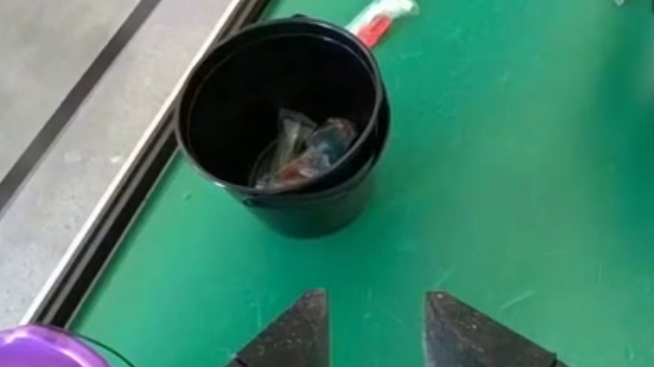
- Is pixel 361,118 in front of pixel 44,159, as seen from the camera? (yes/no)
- Yes
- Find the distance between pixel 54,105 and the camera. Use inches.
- 70.1 in
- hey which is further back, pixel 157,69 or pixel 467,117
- Pixel 157,69
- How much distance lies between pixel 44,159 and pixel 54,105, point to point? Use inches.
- 8.2 in
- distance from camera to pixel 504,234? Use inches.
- 16.5 in
